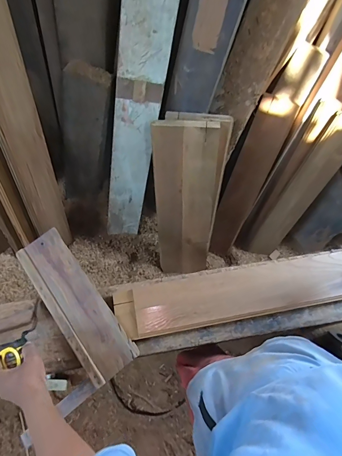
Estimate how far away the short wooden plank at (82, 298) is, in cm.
73.7
